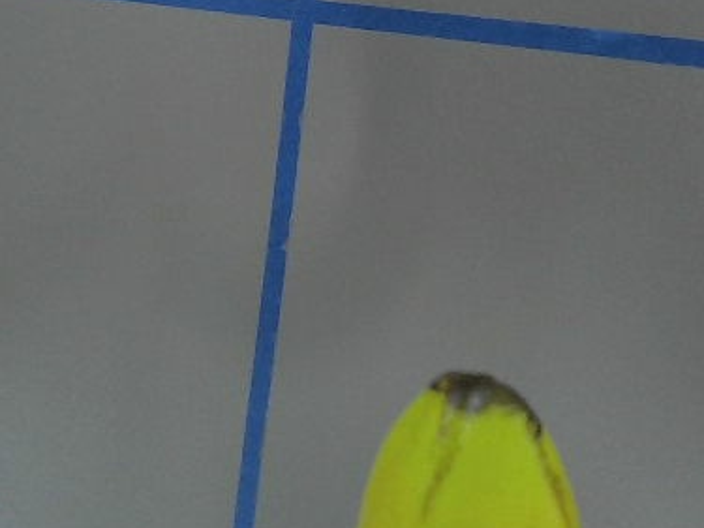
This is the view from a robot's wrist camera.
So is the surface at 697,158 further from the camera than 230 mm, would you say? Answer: Yep.
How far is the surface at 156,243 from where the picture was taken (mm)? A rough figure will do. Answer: 412 mm.
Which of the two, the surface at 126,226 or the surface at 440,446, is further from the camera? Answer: The surface at 126,226.
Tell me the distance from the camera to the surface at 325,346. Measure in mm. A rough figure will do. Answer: 391 mm.
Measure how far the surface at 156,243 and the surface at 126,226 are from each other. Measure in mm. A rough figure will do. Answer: 18 mm.
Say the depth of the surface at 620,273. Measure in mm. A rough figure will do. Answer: 341 mm.
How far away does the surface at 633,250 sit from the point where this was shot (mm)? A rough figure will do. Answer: 337 mm.
